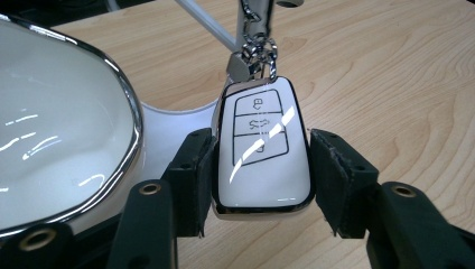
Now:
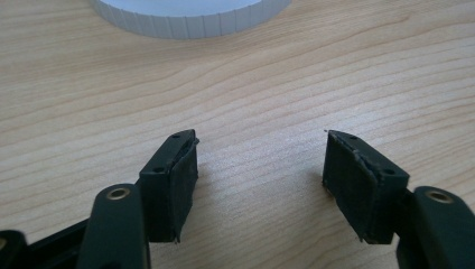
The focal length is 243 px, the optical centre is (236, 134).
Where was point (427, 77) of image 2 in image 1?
out of view
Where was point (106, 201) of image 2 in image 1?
on the gripper
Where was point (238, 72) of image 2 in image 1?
out of view
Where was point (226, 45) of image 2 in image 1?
out of view
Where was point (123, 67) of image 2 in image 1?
out of view
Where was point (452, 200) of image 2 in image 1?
on the gripper
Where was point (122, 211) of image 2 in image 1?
on the gripper
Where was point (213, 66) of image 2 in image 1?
out of view
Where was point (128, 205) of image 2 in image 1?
on the gripper
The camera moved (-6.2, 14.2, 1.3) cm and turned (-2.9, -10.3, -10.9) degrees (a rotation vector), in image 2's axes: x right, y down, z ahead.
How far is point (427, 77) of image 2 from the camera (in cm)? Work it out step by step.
Same point in image 1: out of view, so can't triangulate
Depth ≈ 13.7 cm
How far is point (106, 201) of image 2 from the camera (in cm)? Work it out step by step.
Same point in image 1: it moves with the camera, so can't triangulate
Depth ≈ 6.1 cm
